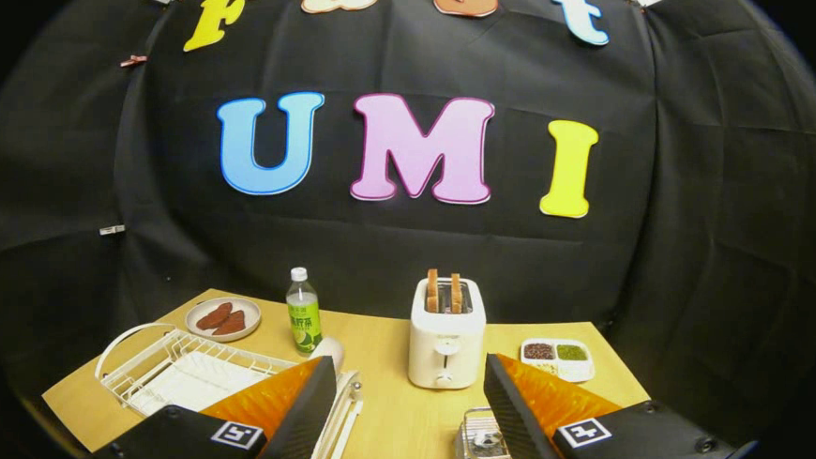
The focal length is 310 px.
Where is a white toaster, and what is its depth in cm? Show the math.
Location: (447, 334)
Edges: (410, 332), (483, 334)
Size in pixels = √((483 − 410)² + (334 − 332)²) = 73 px
Physical size ≈ 11.0 cm
Distance from the camera = focal length × physical size ÷ size in pixels = 310 × 11.0 ÷ 73 = 46.7 cm
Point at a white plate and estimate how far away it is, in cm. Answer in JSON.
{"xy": [247, 306], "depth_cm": 68.4}
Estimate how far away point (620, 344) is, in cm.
83.0
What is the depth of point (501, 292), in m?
0.82
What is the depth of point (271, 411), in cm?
8.4
